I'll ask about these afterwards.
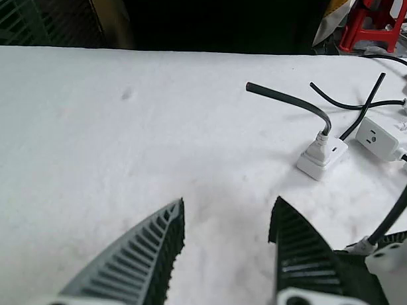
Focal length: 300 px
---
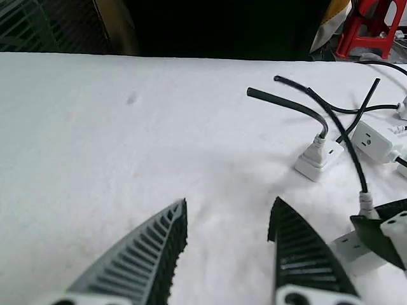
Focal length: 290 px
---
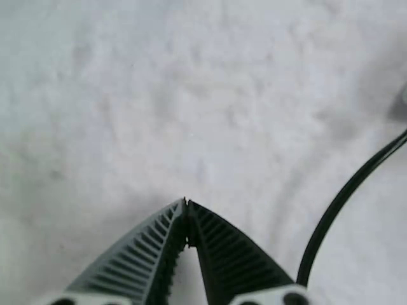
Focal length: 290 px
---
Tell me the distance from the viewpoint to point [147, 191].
About 5.3 in from the camera.

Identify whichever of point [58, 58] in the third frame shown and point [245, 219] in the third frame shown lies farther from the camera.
My answer is point [58, 58] in the third frame shown.

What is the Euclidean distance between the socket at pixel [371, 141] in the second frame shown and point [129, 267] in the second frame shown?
Somewhere around 10.6 in.

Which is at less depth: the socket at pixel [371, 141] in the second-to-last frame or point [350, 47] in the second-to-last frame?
The socket at pixel [371, 141] in the second-to-last frame is closer.

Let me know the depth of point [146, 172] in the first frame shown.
It's roughly 10.8 in from the lens.

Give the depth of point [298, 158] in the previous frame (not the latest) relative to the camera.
I'd say 10.8 in.

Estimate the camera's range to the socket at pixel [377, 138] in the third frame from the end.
I'd estimate 11.1 in.

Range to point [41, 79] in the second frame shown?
Depth: 14.3 in.

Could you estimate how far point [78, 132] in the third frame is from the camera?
About 5.6 in from the camera.

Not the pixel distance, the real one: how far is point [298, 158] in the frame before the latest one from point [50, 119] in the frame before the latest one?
Approximately 10.4 in.

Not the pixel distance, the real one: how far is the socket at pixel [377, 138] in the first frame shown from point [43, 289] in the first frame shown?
Looks like 11.8 in.

